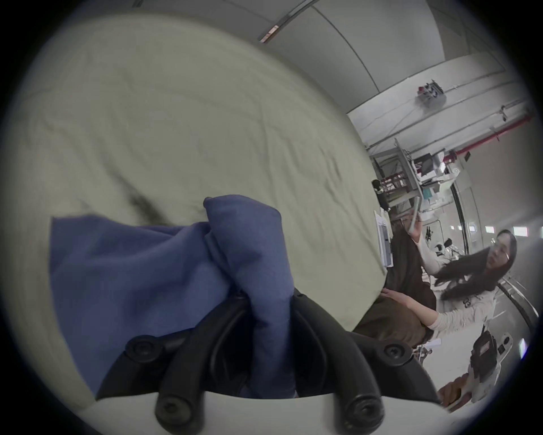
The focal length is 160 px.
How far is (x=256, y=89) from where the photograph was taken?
0.239 metres

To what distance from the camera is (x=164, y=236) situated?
8.4cm

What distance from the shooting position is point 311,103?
42.5 cm

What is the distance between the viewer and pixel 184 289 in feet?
0.256

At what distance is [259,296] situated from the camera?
0.078 metres

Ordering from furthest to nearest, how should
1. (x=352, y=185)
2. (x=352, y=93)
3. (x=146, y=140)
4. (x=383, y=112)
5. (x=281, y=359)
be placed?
(x=383, y=112)
(x=352, y=93)
(x=352, y=185)
(x=146, y=140)
(x=281, y=359)

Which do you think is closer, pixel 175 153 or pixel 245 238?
pixel 245 238

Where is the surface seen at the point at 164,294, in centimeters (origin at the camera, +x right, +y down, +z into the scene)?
(-6.0, 4.3, 7.1)

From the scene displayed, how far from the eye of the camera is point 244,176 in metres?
0.167

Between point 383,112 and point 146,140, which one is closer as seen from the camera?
point 146,140

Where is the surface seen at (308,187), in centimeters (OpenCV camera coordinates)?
(5.7, -4.8, 24.4)

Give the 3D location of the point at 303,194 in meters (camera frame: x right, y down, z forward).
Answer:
(0.047, -0.035, 0.230)

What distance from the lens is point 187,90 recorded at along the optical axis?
0.464 ft

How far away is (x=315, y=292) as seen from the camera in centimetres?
19.2

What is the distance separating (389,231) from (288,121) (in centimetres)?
68.9

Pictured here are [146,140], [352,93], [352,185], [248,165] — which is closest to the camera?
[146,140]

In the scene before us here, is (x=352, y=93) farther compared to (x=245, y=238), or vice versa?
(x=352, y=93)

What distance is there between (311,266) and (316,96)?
658 mm

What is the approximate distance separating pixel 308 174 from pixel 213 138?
0.164 metres

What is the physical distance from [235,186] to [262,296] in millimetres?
111

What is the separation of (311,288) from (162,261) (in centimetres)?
17.2

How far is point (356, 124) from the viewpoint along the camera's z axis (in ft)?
6.427
